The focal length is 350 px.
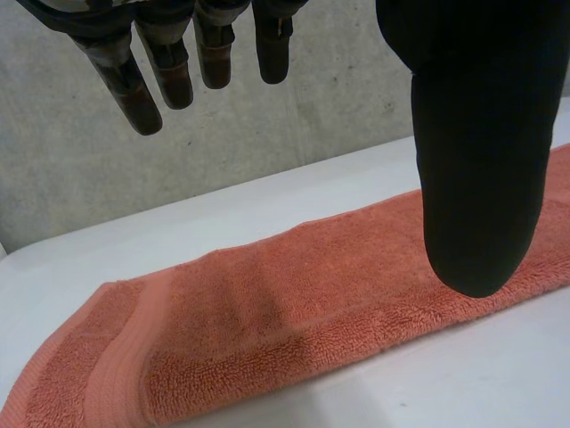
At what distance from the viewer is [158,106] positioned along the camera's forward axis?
0.617 m

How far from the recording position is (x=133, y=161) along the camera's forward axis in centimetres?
63.2

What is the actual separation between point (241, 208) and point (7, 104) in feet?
1.348

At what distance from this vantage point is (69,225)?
630 mm

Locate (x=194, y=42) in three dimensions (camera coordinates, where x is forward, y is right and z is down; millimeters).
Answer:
(602, -158, -303)

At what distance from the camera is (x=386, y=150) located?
706mm

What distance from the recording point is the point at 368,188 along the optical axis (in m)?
0.531

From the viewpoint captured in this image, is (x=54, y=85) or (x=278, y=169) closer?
(x=54, y=85)

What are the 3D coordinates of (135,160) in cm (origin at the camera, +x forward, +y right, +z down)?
(63.2, -27.2, -10.3)

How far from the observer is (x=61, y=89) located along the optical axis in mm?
571

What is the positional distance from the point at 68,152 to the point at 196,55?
27.9 centimetres

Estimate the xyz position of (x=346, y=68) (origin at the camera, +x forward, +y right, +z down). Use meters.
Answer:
(0.692, 0.121, -0.296)

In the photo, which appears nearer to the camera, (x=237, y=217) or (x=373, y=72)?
(x=237, y=217)

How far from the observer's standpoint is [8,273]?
507 mm

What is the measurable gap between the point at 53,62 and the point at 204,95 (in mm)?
240

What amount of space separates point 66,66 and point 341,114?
19.57 inches

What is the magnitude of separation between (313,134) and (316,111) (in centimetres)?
4.4

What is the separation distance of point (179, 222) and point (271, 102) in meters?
0.292

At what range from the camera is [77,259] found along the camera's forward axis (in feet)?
1.633

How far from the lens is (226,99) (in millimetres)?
646
